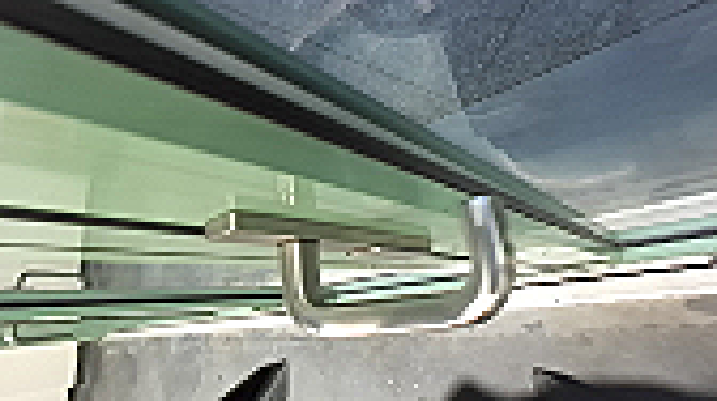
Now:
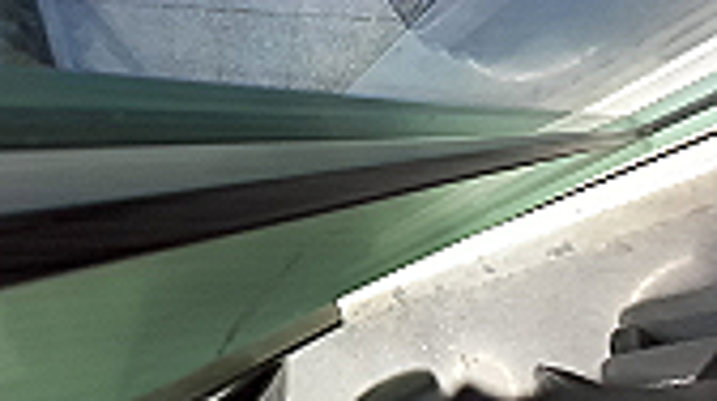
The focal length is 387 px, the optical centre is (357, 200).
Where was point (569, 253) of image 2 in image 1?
[538, 332]
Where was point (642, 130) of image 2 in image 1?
[618, 244]
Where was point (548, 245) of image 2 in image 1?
[524, 319]
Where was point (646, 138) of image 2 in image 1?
[622, 255]
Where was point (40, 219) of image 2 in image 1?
on the gripper
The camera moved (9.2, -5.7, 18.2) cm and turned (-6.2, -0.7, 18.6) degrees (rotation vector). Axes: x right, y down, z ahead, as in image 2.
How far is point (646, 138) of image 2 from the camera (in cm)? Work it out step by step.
Same point in image 1: (622, 255)
Lens distortion: small
Corrected for the turn = (622, 255) rotated by (6.2, 0.7, -18.6) degrees = (627, 125)
Parallax in x = 627 − 646 = -19 px
Pixels from centre = 627 − 357 = 270 px
Depth = (focal length × move right − pixels from centre × move ahead) / parallax = (387 × 9.2 − 270 × 18.2) / (-19) = (3560.4 − 4914) / (-19) = -1353.6 / (-19) = 71.2 cm
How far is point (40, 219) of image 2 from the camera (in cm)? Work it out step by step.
Same point in image 1: it moves with the camera, so can't triangulate
Depth by eye ≈ 11.1 cm
